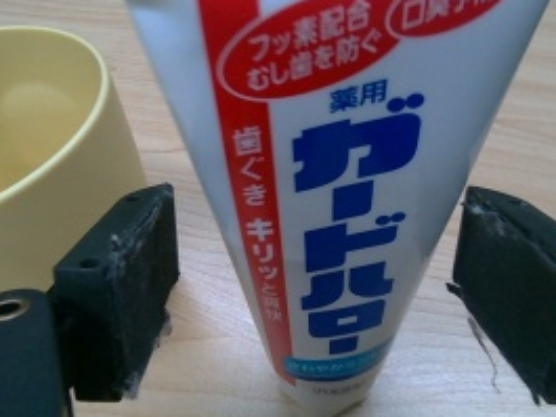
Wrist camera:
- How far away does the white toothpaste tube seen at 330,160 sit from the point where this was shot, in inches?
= 2.3
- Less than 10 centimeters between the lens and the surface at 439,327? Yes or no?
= No
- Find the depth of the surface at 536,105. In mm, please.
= 255
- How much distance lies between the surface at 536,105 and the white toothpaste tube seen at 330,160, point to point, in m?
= 0.247
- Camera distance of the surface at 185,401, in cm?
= 16.7
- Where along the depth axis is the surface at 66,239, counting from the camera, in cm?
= 11.7
